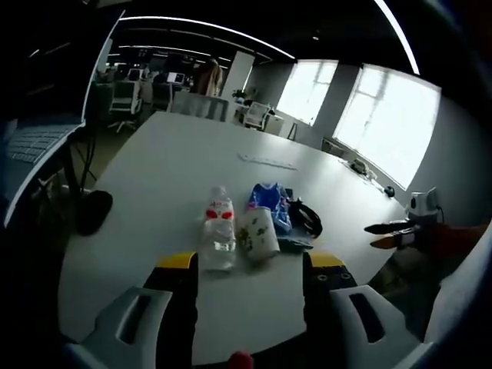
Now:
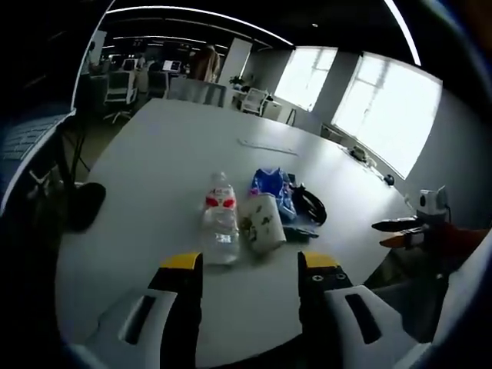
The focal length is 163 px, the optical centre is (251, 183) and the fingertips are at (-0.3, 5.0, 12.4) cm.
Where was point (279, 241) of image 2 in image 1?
[274, 251]
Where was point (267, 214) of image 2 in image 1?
[262, 225]
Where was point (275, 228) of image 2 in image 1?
[270, 239]
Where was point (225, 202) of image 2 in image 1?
[224, 214]
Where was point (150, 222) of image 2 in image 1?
[153, 230]
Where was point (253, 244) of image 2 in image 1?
[249, 253]
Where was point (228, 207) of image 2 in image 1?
[226, 219]
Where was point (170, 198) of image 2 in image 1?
[172, 209]
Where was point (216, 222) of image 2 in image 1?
[215, 232]
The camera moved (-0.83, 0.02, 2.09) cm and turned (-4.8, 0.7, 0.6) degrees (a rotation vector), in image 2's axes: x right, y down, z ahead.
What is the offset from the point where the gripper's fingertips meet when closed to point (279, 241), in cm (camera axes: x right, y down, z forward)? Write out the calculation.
In image 1: (274, 251)
Lens distortion: small
Corrected for the turn = (274, 251) rotated by (4.8, -0.7, -0.6) degrees = (272, 235)
Disparity in x = 272 − 279 = -7 px, too small to triangulate
Depth by eye ≈ 22.2 cm
Right of the camera ≈ 4.1 cm
Down from the camera ≈ 8.4 cm
Offset = (right, down, depth) − fingertips = (4.1, 8.4, 22.2) − (-0.3, 5.0, 12.4) = (4.4, 3.4, 9.8) cm
Would closing now pinch that exact spot? no
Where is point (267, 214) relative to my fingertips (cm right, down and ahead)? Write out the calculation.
In image 1: (262, 225)
Lens distortion: small
Corrected for the turn = (262, 225) rotated by (4.8, -0.7, -0.6) degrees = (260, 211)
Disparity in x = 260 − 267 = -7 px, too small to triangulate
Depth by eye ≈ 23.8 cm
Right of the camera ≈ 2.5 cm
Down from the camera ≈ 4.6 cm
Offset = (right, down, depth) − fingertips = (2.5, 4.6, 23.8) − (-0.3, 5.0, 12.4) = (2.8, -0.4, 11.4) cm
Would closing now pinch that exact spot? no
